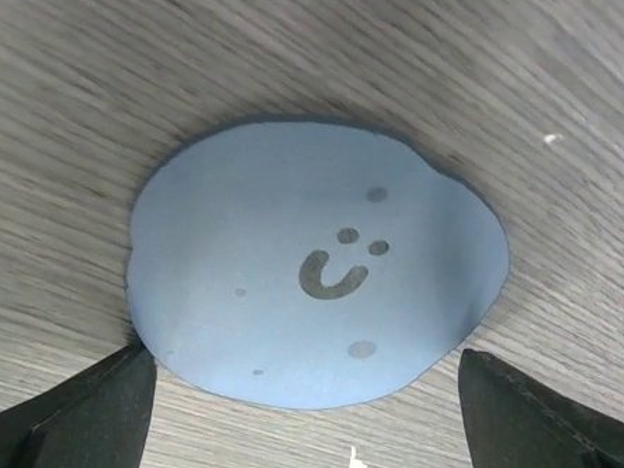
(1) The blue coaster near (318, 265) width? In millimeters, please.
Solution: Approx. 81 mm
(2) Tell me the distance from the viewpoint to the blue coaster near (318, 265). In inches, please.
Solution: Approx. 4.8 in
